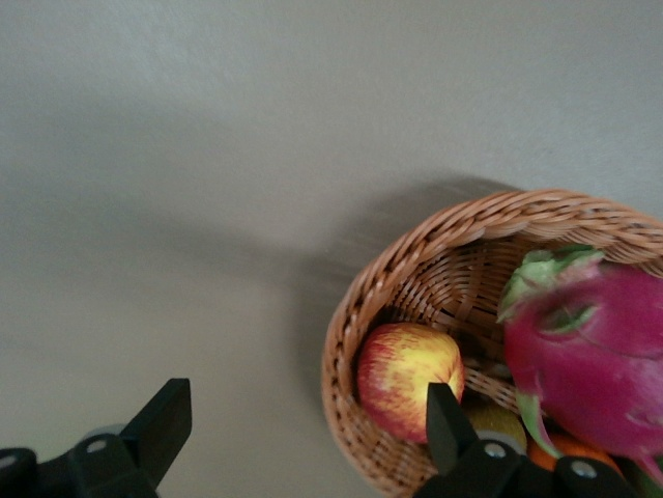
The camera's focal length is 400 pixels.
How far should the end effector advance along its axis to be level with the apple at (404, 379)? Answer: 67 millimetres.
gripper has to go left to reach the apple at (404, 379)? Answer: No.
